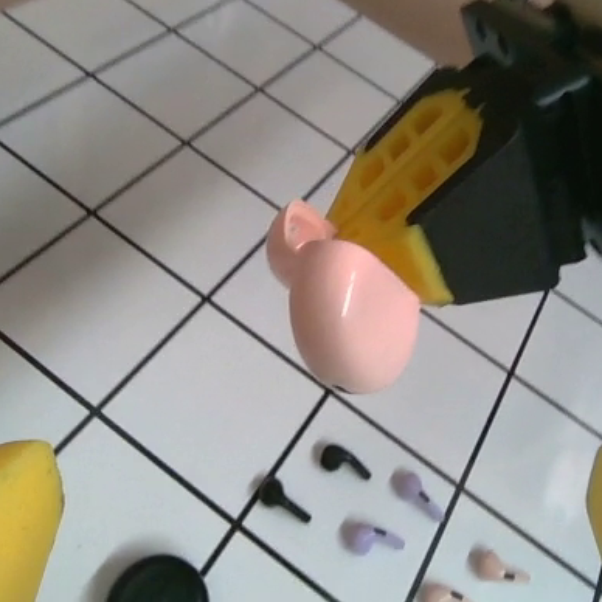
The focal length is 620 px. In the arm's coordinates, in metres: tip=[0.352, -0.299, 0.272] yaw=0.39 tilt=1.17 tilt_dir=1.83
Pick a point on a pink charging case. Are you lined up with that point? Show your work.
Pink charging case: at (352, 311)
Spot straight below the gripper: below the image
Error right in the image ≈ 0.017 m
Error up in the image ≈ 0.051 m
Image right, in the arm's axes = (cos(yaw), sin(yaw)) = (cos(0.39), sin(0.39)) = (0.925, 0.380)
Image up, in the arm's axes = (-sin(yaw), cos(yaw)) = (-0.380, 0.925)
Move = error right × image right + error up × image up = 0.017 × (0.925, 0.380) + 0.051 × (-0.380, 0.925) = (-0.004, 0.054) m
Goal = tip + move = (0.352, -0.299) + (-0.004, 0.054) = (0.348, -0.245) m
Distance to move = √((-0.004)² + 0.054²) = 0.054 m
Lined up (within 0.02 m)? 0.054 ≥ 0.02, so no
